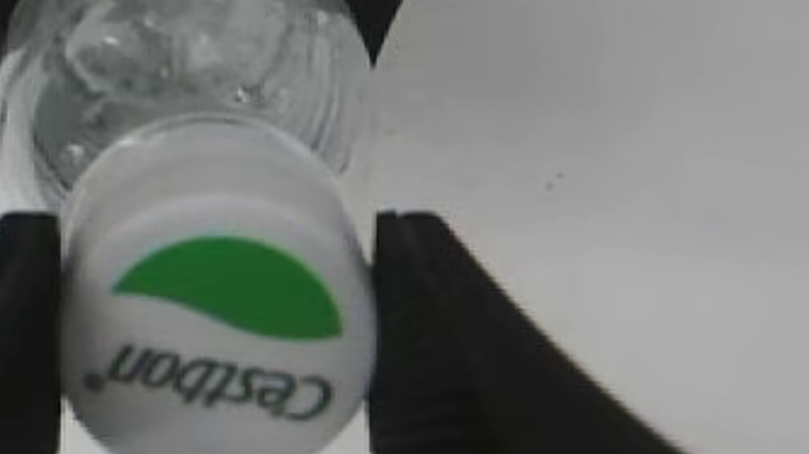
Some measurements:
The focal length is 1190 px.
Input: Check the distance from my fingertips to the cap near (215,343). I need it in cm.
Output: Roughly 1.1 cm
